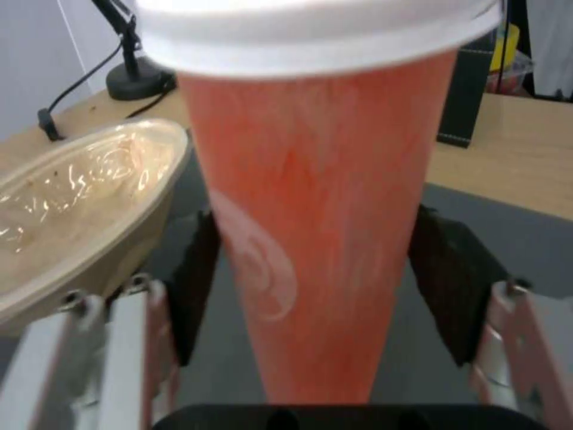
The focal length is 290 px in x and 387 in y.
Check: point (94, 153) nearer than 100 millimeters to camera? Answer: no
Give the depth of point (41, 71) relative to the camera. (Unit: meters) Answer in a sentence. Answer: The z-distance from the camera to point (41, 71) is 0.815 meters.
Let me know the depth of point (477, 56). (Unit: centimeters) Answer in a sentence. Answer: Point (477, 56) lies at roughly 30.0 centimeters from the camera.
